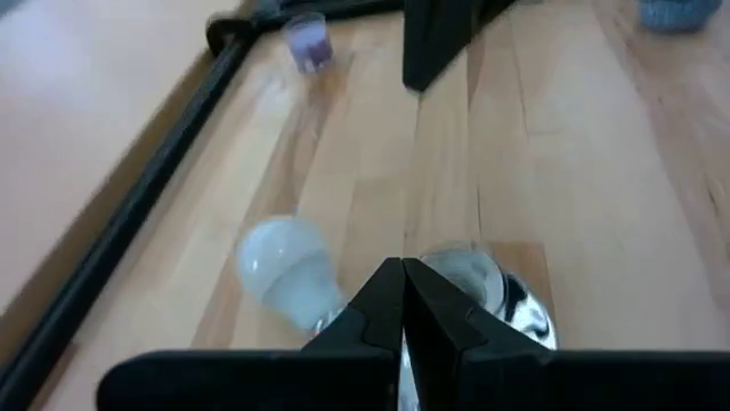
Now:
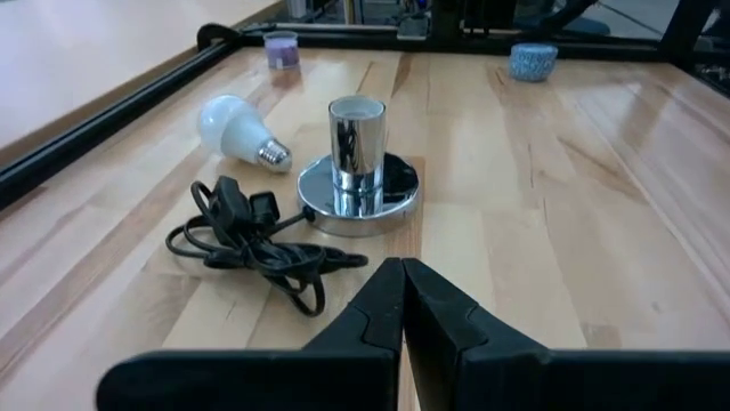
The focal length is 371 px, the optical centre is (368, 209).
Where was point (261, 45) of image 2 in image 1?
[282, 33]
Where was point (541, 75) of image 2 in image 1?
[698, 17]
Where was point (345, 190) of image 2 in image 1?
hidden
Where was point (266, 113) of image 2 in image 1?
[307, 167]
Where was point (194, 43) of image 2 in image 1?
[205, 47]
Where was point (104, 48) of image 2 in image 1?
[112, 73]
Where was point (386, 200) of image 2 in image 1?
hidden
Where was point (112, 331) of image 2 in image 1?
out of view
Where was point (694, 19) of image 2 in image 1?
out of view
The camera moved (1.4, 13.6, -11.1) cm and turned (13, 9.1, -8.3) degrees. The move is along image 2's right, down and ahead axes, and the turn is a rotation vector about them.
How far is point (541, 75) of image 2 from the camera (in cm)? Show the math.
In image 1: (698, 17)
Lens distortion: small
Without the rotation = (698, 17) rotated by (-13, -9.1, 8.3) degrees = (602, 165)
Parallax in y = 165 - 75 = 90 px
Pixels from centre = 165 - 209 = -44 px
Depth = (focal length * move down - pixels from centre * move ahead) / parallax = (371 * 13.6 - (-44) * (-11.1)) / 90 = (5045.6 - 488.4) / 90 = 4557.2 / 90 = 50.6 cm
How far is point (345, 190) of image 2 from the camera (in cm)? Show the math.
In image 1: hidden, so can't triangulate
Estimated depth ~ 27.1 cm
